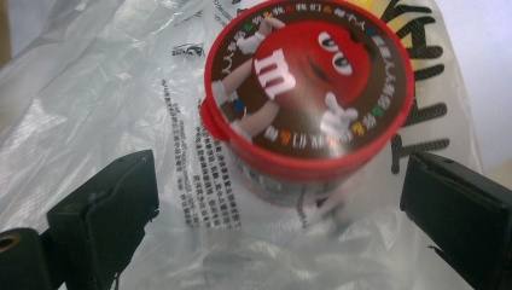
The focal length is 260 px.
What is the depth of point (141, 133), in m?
0.150
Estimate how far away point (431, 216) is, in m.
0.077
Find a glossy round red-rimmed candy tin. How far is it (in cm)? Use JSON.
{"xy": [309, 77], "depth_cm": 7.6}
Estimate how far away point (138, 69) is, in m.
0.151
